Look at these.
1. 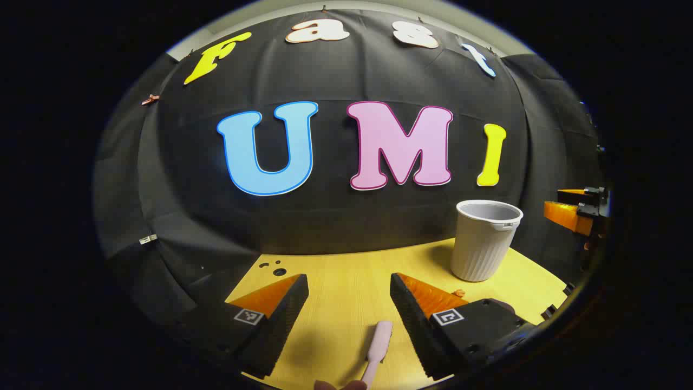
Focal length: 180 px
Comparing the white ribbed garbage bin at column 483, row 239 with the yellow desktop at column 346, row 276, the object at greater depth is the yellow desktop.
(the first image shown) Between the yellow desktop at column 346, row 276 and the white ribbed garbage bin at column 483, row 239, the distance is 44.9 cm.
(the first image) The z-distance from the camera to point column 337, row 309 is 38.4 cm.
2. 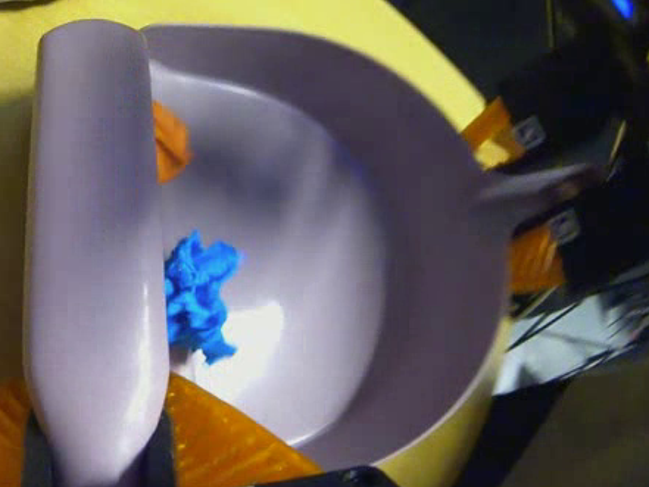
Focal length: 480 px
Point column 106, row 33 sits 11.9 cm from the camera.
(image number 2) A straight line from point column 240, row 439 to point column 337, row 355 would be 11.5 cm long.
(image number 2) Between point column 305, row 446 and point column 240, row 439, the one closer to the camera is point column 240, row 439.
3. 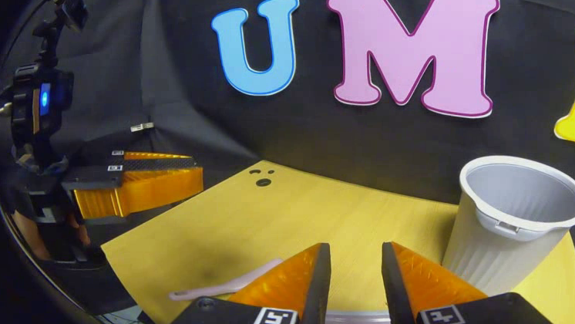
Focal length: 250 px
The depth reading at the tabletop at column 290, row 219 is 56.3 cm.
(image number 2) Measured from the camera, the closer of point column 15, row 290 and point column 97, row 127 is point column 97, row 127.
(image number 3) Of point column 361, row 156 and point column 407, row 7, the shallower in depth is point column 407, row 7.
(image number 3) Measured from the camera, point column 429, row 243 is 41.4 cm away.
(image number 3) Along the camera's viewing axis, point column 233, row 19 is 53.6 cm out.
